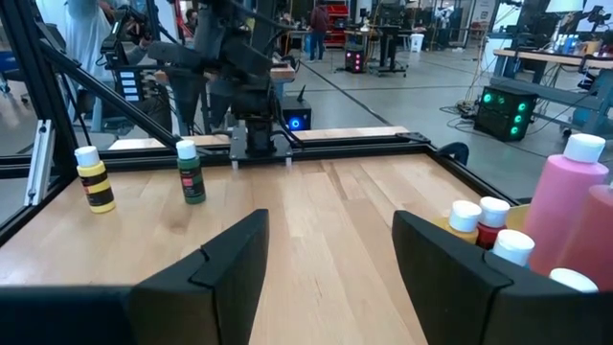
> The white cap at pixel (584, 149) is the destination. Which way should the yellow bottle at pixel (90, 168) be pushed: left or right?
Options: left | right
right
> which way does the green paint bottle at pixel (188, 162) need to move to get to the white cap at pixel (584, 149)? left or right?
Options: left | right
right
> Toward the green paint bottle at pixel (188, 162): does the white cap at pixel (584, 149) go closer to the camera or farther from the camera?
Options: farther | closer
farther
> hey, quick one: if someone slid the white cap at pixel (584, 149) over to the yellow bottle at pixel (90, 168), would it be getting closer to the camera or farther from it?
Options: closer | farther
farther
